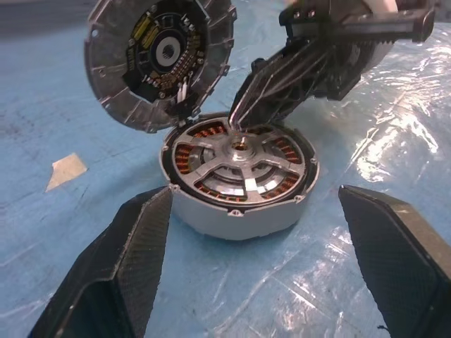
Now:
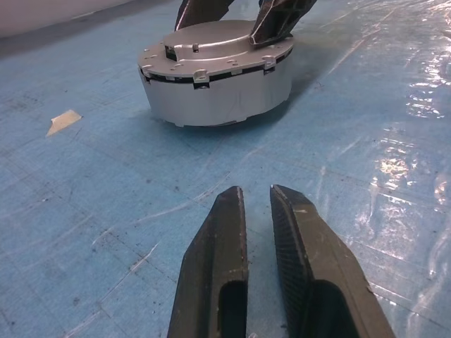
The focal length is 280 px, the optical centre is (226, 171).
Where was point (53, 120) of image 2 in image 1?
[54, 164]
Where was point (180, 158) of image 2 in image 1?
[197, 265]
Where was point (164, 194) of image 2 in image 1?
[181, 318]
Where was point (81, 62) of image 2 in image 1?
[84, 73]
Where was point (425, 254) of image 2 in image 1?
out of view
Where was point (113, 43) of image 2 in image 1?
hidden
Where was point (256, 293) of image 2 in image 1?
out of view
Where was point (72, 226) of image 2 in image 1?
out of view
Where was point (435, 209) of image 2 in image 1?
out of view
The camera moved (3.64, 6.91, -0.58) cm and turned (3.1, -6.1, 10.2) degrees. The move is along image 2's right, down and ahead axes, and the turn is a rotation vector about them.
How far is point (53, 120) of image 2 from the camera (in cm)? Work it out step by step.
Match in image 1: (54, 164)
Lens distortion: small
Corrected for the turn = (54, 164) rotated by (-3.1, 6.1, -10.2) degrees = (95, 205)
Shift in y = 205 − 120 = 85 px
Pixels from centre = 205 − 171 = 34 px
Depth = (focal length × move down − pixels from centre × move ahead) ÷ shift = (280 × 6.91 − 34 × (-0.58)) ÷ 85 = (1934.8 − (-19.72)) ÷ 85 = 1954.52 ÷ 85 = 23.0 cm
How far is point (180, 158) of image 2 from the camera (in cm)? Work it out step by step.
Match in image 1: (197, 265)
Lens distortion: small
Corrected for the turn = (197, 265) rotated by (-3.1, 6.1, -10.2) degrees = (245, 283)
Shift in y = 283 − 158 = 125 px
Pixels from centre = 283 − 171 = 112 px
Depth = (focal length × move down − pixels from centre × move ahead) ÷ shift = (280 × 6.91 − 112 × (-0.58)) ÷ 125 = (1934.8 − (-64.96)) ÷ 125 = 1999.76 ÷ 125 = 16.0 cm
